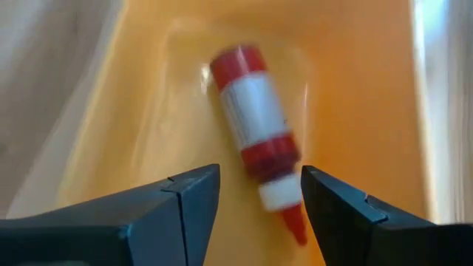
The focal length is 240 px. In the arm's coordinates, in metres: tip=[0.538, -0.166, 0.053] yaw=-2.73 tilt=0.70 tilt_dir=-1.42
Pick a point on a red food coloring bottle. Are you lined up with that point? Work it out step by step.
Red food coloring bottle: at (255, 129)
Going straight down, the gripper lands at: (241, 184)
Error right in the image ~ 0.000 m
Error up in the image ~ 0.026 m
Image right, in the arm's axes = (cos(yaw), sin(yaw)) = (cos(-2.73), sin(-2.73)) = (-0.916, -0.400)
Image up, in the arm's axes = (-sin(yaw), cos(yaw)) = (0.400, -0.916)
Move = error right * image right + error up * image up = 0.000 * (-0.916, -0.400) + 0.026 * (0.400, -0.916) = (0.010, -0.024) m
New position = tip + move = (0.538, -0.166) + (0.010, -0.024) = (0.548, -0.190) m
Length of the move = sqrt(0.010**2 + (-0.024)**2) = 0.026 m
Lined up (within 0.02 m)? 0.026 >= 0.02, so no
